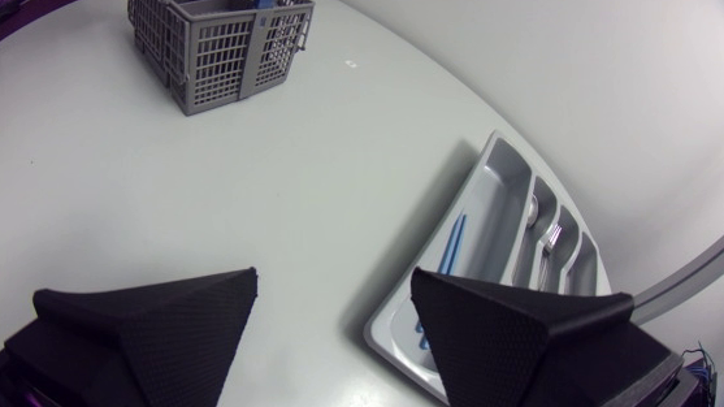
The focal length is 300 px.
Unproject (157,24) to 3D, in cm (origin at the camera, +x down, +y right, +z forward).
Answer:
(-18.3, -20.2, 20.4)

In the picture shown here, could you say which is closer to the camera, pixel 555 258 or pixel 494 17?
pixel 555 258

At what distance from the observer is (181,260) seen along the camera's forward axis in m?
0.192

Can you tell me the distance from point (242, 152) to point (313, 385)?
8.55 inches

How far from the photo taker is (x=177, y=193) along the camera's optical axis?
218mm

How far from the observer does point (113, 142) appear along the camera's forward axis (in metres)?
0.209

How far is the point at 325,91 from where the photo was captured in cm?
37.3

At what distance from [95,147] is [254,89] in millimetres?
188

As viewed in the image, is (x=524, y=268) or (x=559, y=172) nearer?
(x=524, y=268)

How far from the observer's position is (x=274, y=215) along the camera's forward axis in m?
0.249

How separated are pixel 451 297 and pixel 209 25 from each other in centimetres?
25.5

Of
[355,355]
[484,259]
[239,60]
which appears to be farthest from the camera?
[484,259]

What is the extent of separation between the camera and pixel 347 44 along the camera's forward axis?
0.484 meters

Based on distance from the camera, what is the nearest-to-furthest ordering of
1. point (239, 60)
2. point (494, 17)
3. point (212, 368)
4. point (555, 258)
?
point (212, 368)
point (239, 60)
point (555, 258)
point (494, 17)

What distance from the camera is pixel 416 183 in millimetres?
346

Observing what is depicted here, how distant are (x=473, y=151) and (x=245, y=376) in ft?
1.424

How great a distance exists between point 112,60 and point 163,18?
0.156m

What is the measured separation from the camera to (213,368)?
2.70 inches

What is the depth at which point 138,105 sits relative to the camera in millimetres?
241

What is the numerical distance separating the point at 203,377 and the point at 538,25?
706mm

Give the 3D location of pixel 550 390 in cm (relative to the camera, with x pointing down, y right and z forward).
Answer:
(3.6, 3.8, 4.0)

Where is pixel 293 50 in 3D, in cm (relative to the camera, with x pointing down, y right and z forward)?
(-17.8, -7.7, 30.4)

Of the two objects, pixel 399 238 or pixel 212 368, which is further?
pixel 399 238
